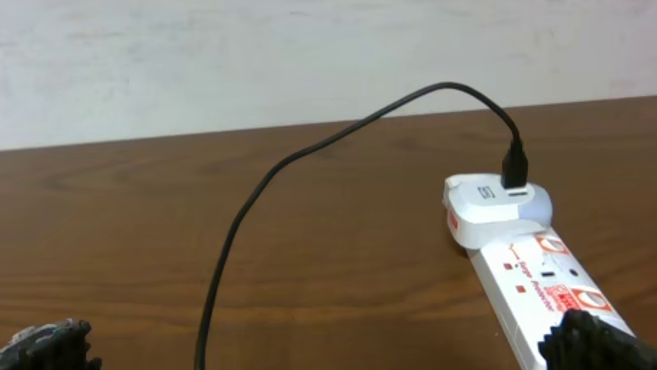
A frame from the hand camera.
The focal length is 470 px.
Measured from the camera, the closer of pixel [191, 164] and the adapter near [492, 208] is the adapter near [492, 208].
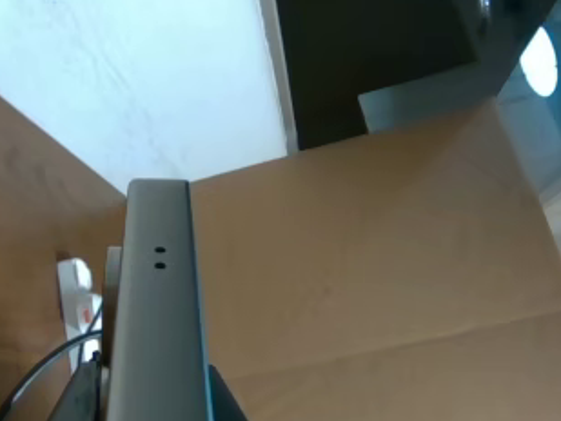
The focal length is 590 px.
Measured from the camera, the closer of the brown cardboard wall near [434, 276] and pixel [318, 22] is pixel [318, 22].
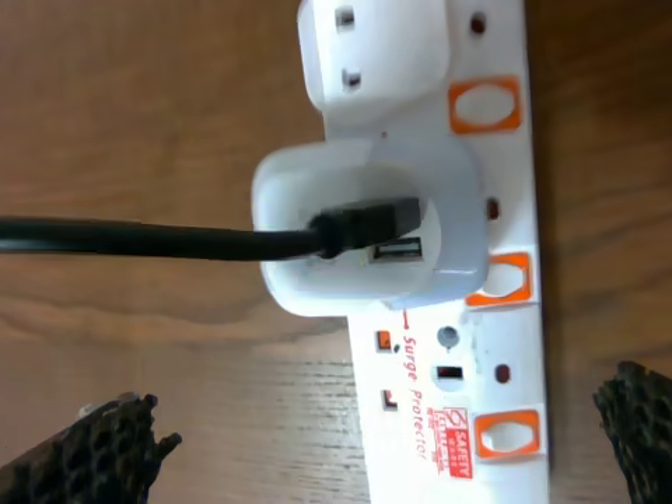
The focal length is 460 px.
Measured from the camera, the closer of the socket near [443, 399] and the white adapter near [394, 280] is the white adapter.
